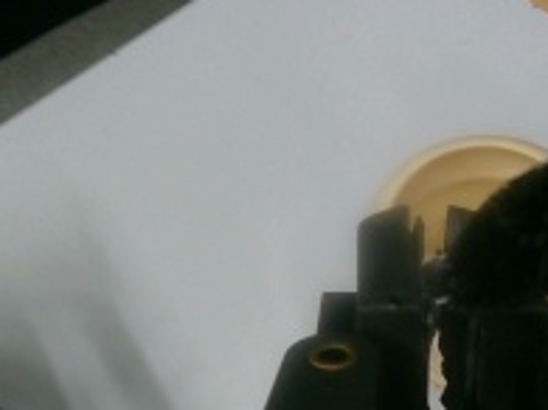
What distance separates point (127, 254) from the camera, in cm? Close to 40.6cm.
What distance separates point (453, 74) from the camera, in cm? Close to 40.0cm.
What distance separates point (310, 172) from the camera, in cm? Close to 39.5cm.
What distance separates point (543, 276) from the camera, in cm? Close to 7.4cm.
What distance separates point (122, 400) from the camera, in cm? Close to 35.7cm.
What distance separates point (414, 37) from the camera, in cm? Close to 42.6cm.
